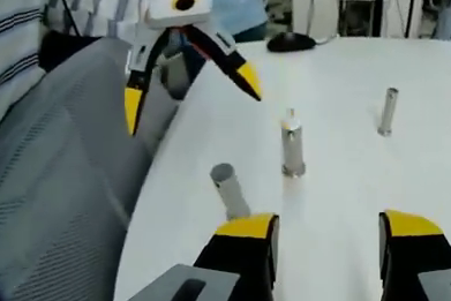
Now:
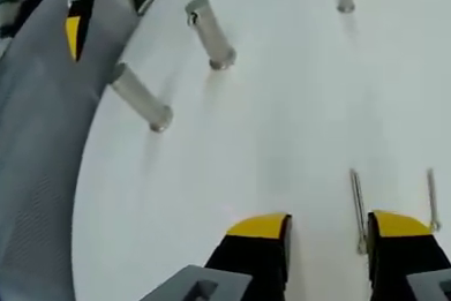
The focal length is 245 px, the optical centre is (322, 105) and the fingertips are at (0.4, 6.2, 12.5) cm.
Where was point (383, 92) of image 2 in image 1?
[423, 196]
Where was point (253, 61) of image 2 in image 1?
[321, 173]
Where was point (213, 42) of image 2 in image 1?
[296, 155]
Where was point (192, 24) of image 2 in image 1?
[285, 139]
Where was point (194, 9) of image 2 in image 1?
[290, 127]
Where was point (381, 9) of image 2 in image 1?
[409, 131]
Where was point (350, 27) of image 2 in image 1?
[390, 147]
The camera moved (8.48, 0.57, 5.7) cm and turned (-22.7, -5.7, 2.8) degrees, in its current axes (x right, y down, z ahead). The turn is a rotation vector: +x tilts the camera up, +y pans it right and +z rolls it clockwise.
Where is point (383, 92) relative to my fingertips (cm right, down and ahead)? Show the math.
In image 1: (423, 196)
Lens distortion: too large to triangulate
Estimated depth ≈ 17.3 cm
Right of the camera = (x - centre x) × depth / focal length = (383 - 322) × 17.3 / 245 = 4.3 cm
Down from the camera = (y - centre y) × depth / focal length = (92 - 105) × 17.3 / 245 = -0.9 cm
From the fingertips = (right, down, depth) - fingertips = (4.3, -0.9, 17.3) - (0.4, 6.2, 12.5) = (3.9, -7.1, 4.8) cm
Between the fingers? no
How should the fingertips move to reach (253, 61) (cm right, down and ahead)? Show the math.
In image 1: (321, 173)
Lens distortion: small
With the camera's turn undone = (321, 173) rotated by (22.7, 5.7, -2.8) degrees = (346, 74)
Shift in x = 346 - 253 = 93 px
Pixels from centre = 346 - 322 = 24 px
Depth = (focal length × move right - pixels from centre × move ahead) / shift = (245 × 8.48 - 24 × 5.7) / 93 = (2077.6 - 136.8) / 93 = 1940.8 / 93 = 20.9 cm
Right of the camera ≈ -6.1 cm
Down from the camera ≈ -3.9 cm
From the fingertips = (right, down, depth) - fingertips = (-6.1, -3.9, 20.9) - (0.4, 6.2, 12.5) = (-6.5, -10.1, 8.4) cm
Between the fingers? no
